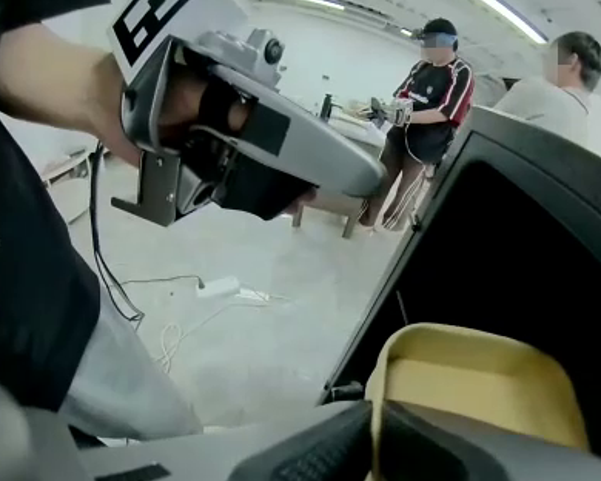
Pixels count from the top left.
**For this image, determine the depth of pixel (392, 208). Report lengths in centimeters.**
199.0 cm

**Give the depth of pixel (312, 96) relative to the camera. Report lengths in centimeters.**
561.2 cm

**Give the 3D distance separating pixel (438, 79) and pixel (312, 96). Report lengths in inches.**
203.8 in

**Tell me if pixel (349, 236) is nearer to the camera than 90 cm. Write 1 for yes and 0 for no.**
0

